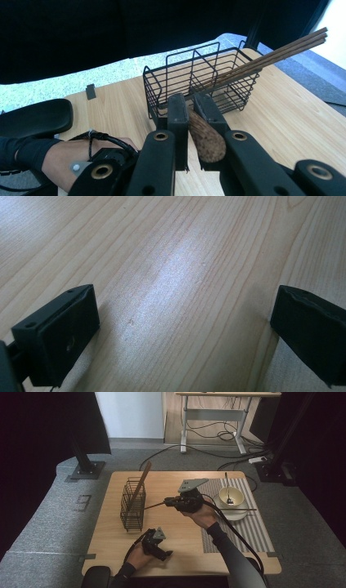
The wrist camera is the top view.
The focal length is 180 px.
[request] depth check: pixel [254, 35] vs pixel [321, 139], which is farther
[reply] Checking pixel [254, 35] against pixel [321, 139], the farther from the camera turns out to be pixel [254, 35].
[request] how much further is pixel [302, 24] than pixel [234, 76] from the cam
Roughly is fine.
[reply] From the camera, pixel [302, 24] is more distant than pixel [234, 76] by 79 centimeters.
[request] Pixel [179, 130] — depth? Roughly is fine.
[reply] The z-distance from the camera to pixel [179, 130] is 8 centimeters.
